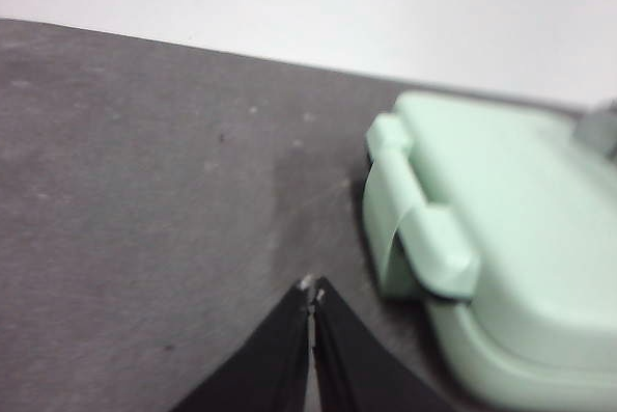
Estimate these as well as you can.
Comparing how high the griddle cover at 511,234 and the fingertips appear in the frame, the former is higher.
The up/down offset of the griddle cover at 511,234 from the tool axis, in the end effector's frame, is 38 mm down.
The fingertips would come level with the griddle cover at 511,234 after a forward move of 111 mm.
